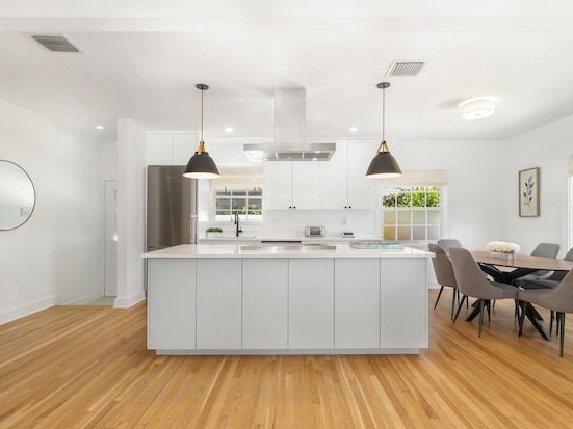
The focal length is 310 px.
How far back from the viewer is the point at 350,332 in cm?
271

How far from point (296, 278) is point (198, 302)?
903mm

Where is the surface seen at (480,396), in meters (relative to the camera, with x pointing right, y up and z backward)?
(1.34, -1.26, -2.12)

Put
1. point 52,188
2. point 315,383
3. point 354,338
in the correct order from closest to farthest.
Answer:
1. point 315,383
2. point 354,338
3. point 52,188

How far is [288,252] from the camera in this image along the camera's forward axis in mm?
2729

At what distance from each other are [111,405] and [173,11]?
2483 millimetres

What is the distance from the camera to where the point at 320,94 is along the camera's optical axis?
11.1ft

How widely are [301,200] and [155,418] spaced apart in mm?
3750

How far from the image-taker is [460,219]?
17.6 ft

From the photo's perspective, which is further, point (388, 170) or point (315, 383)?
point (388, 170)

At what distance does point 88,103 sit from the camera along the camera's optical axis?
3.62 metres

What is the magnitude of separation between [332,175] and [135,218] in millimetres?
3134

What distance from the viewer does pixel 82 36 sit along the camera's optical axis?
228 cm

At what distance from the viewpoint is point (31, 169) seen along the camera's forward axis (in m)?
3.96

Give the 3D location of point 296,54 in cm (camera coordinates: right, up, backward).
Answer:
(9, 133, -254)

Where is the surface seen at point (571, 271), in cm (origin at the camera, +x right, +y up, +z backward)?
(250, -50, -270)

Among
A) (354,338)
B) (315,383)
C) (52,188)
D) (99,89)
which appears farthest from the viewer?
(52,188)

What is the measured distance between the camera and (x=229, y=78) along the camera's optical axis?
2.98 meters

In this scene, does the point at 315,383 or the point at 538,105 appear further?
the point at 538,105

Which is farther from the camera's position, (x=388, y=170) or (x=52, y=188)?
(x=52, y=188)

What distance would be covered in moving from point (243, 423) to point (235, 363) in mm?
791

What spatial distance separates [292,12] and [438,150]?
4522 millimetres

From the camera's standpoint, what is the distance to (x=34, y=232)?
4.01m
